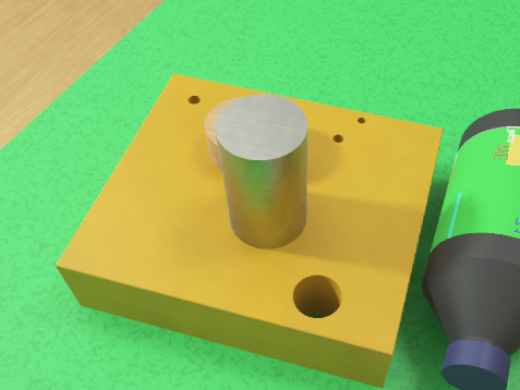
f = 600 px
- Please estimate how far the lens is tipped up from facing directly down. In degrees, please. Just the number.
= 39
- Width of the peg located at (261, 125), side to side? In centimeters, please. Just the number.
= 4.1
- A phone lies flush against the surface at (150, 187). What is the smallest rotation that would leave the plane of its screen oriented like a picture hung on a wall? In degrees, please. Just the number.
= 90
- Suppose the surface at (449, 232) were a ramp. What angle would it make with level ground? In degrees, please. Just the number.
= 56
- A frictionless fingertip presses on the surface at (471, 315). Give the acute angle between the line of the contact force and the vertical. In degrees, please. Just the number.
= 45
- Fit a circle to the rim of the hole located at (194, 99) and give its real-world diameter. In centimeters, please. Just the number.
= 0.8
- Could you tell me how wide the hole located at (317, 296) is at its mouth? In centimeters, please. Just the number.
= 2.4
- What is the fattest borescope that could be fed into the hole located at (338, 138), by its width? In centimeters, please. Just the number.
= 0.6
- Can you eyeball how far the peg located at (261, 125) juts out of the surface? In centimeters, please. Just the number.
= 6.8
